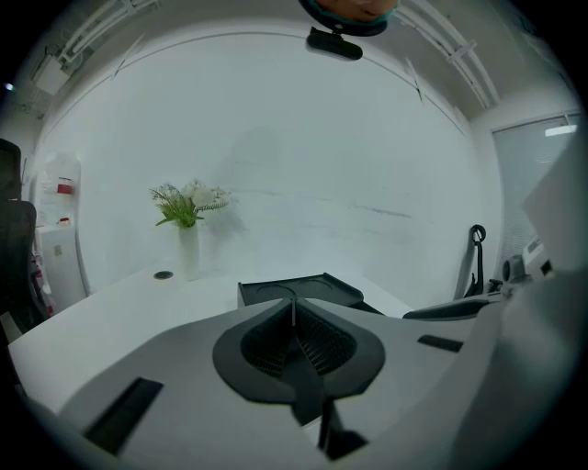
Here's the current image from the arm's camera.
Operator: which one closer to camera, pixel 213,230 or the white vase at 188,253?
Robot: the white vase at 188,253
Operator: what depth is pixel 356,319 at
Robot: 6.5 centimetres
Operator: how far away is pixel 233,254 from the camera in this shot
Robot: 46.6 centimetres
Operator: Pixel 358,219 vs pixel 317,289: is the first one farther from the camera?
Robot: yes
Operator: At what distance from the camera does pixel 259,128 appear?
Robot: 42.7 centimetres
